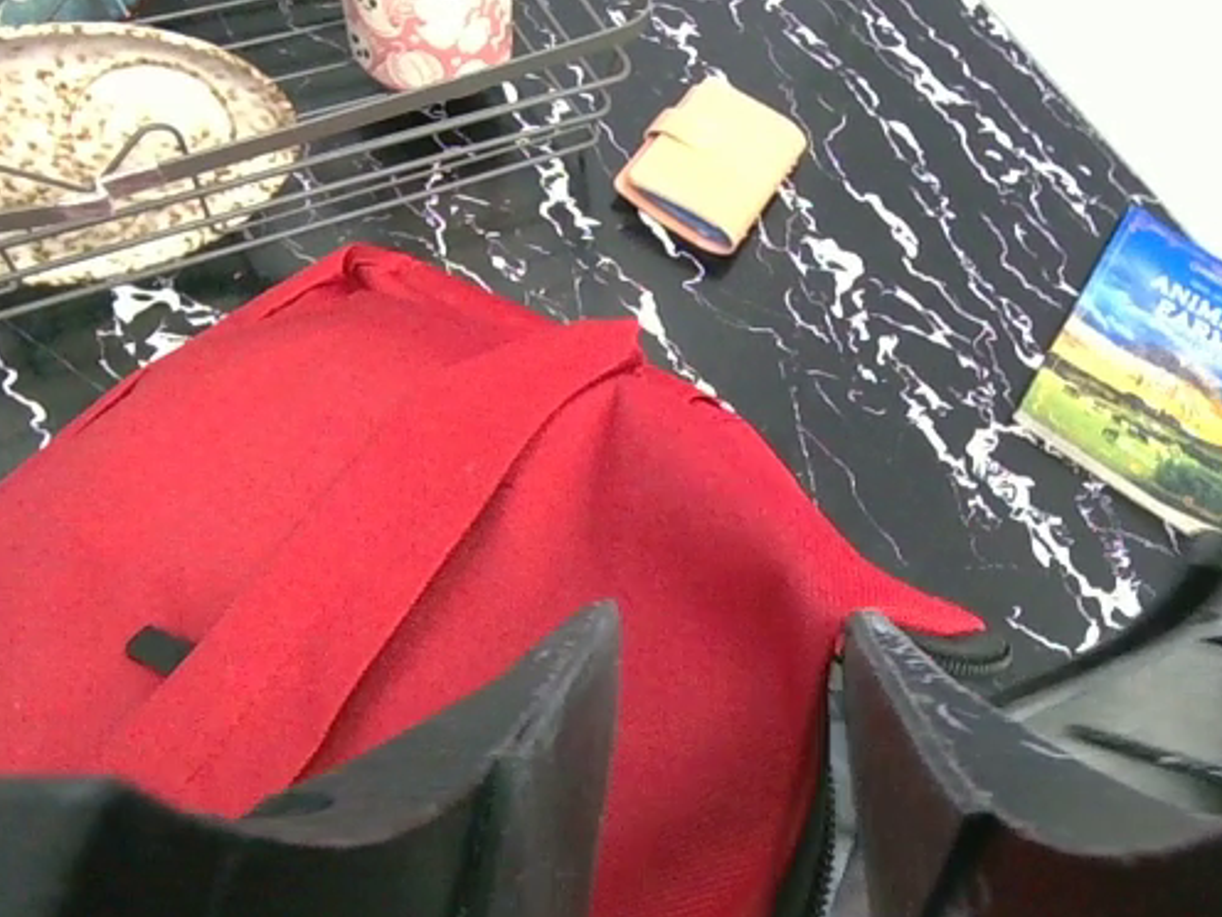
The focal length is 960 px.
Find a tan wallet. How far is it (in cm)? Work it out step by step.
Position in the image: (713, 154)
Endpoints: (651, 122), (767, 201)
Size in the image = √((767 - 651)² + (201 - 122)²) = 140 px
True size ≈ 8.1 cm
Distance = focal length · true size / size in the image = 960 · 8.1 / 140 = 55.5 cm
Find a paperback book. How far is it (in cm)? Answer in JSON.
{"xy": [1169, 363], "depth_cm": 58.5}
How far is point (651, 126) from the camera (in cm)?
57.1
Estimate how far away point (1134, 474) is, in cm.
54.1
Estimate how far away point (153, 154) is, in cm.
41.4
